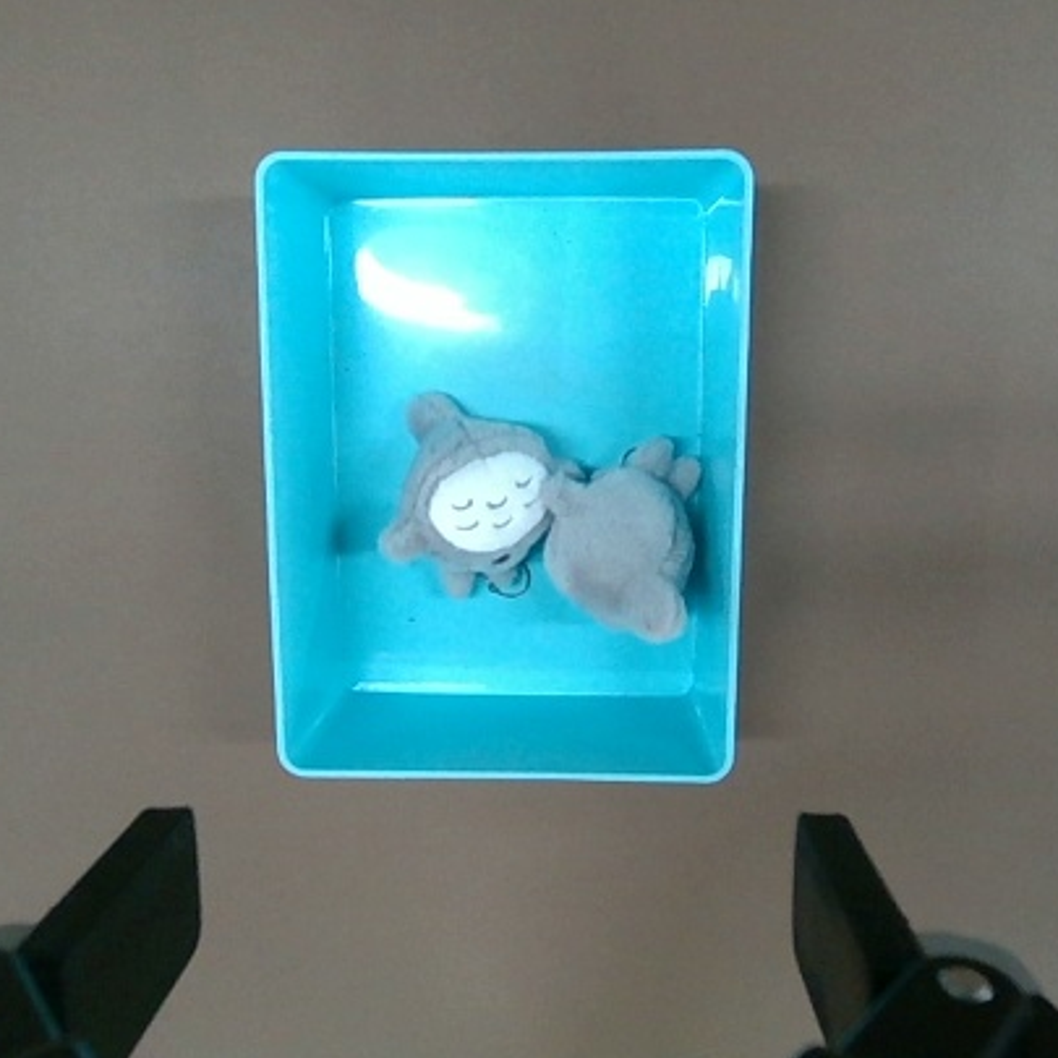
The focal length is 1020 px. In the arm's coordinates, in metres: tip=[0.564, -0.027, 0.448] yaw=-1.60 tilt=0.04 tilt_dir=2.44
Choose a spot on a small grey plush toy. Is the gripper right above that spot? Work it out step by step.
Small grey plush toy: at (617, 544)
Where the gripper would land: (558, 518)
Gap right in the picture ≈ 0.031 m
Gap up in the picture ≈ -0.013 m
Picture right, in the arm's axes = (cos(yaw), sin(yaw)) = (cos(-1.60), sin(-1.60)) = (-0.029, -1.000)
Picture up, in the arm's axes = (-sin(yaw), cos(yaw)) = (1.000, -0.029)
Move = gap right · picture right + gap up · picture up = 0.031 · (-0.029, -1.000) + (-0.013) · (1.000, -0.029) = (-0.014, -0.031) m
New position = tip + move = (0.564, -0.027) + (-0.014, -0.031) = (0.550, -0.058) m
Distance to move = √((-0.014)² + (-0.031)²) = 0.034 m
Lined up (within 0.02 m)? 0.034 ≥ 0.02, so no
